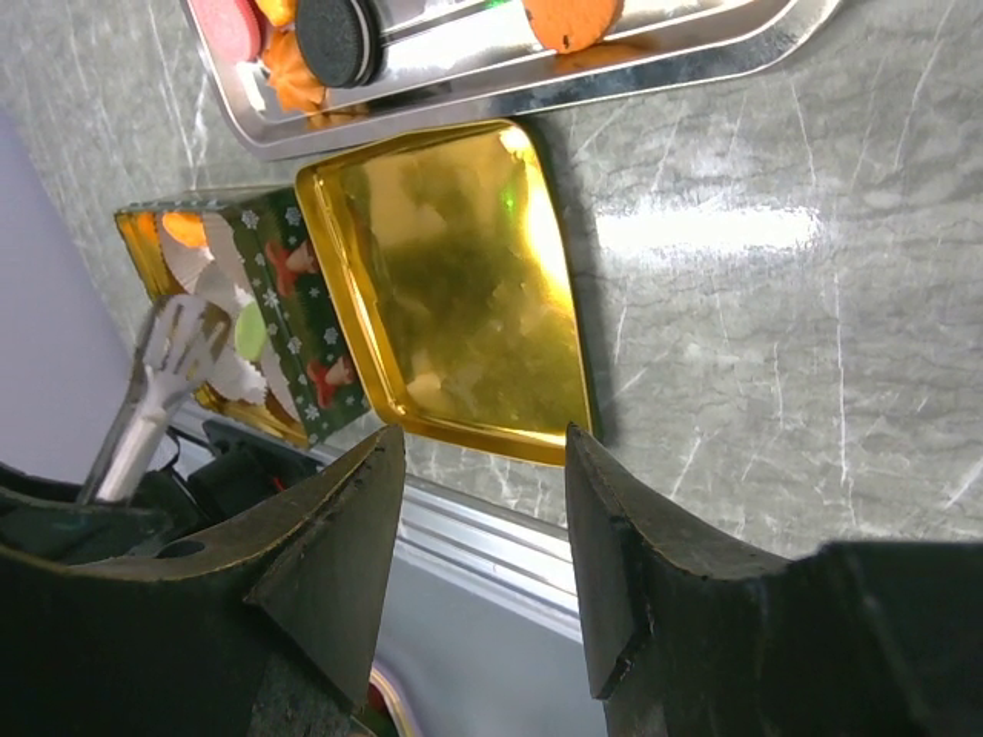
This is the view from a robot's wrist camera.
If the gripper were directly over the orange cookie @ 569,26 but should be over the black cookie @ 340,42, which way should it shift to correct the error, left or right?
left

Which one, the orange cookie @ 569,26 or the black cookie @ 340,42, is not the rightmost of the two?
the black cookie

